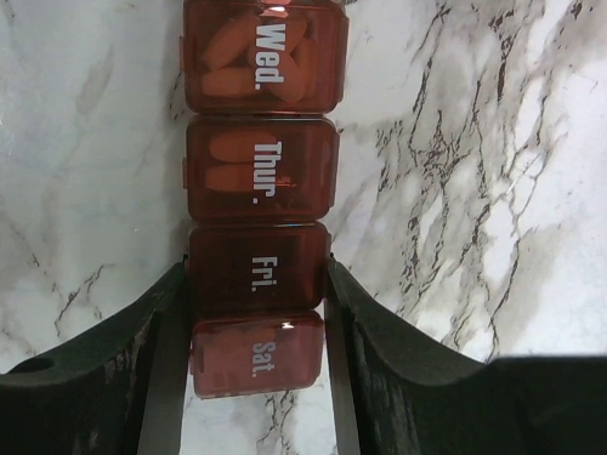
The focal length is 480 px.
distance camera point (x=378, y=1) 13.7 cm
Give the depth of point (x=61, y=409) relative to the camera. 5.6 cm
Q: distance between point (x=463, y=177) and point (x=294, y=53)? 8.3 cm
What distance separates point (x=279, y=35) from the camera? 11.0 cm
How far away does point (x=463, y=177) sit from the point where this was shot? 16.7 cm
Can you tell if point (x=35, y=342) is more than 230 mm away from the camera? no
